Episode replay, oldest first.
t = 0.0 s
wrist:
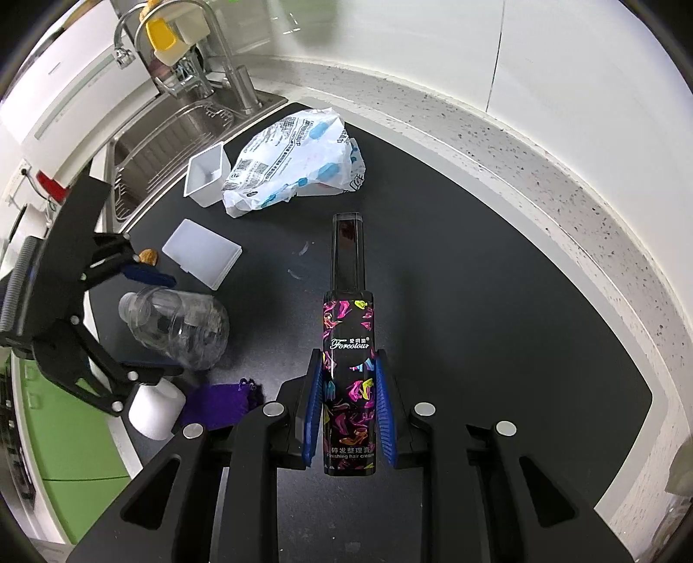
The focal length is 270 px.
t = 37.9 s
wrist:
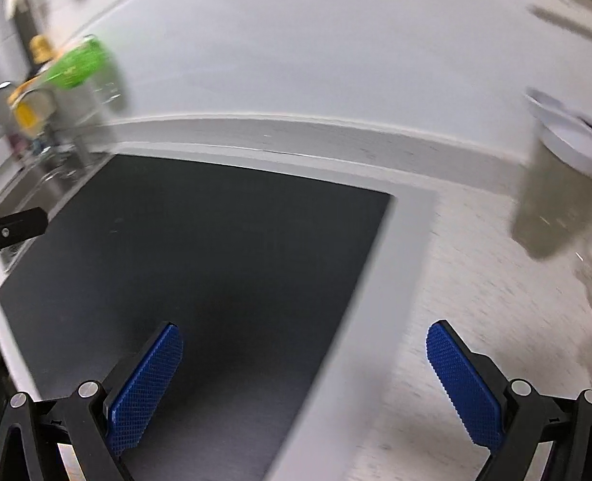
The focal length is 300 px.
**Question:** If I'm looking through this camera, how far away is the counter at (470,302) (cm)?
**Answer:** 24.5 centimetres

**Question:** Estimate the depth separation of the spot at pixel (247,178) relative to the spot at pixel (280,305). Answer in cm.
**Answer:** 14.4 centimetres

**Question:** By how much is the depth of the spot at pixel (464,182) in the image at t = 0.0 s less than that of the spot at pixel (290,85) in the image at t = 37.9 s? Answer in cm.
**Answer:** 12.5 centimetres

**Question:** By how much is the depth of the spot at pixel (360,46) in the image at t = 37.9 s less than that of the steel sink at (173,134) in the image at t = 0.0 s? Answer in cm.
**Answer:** 20.6 centimetres

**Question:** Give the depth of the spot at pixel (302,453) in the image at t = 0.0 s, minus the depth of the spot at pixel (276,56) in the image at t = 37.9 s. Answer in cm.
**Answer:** -27.2 centimetres

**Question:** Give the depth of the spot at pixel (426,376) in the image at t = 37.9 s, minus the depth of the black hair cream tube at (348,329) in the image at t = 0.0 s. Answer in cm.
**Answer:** 10.0 centimetres

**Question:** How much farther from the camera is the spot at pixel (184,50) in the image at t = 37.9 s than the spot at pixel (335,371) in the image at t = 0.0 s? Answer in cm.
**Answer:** 27.4 centimetres

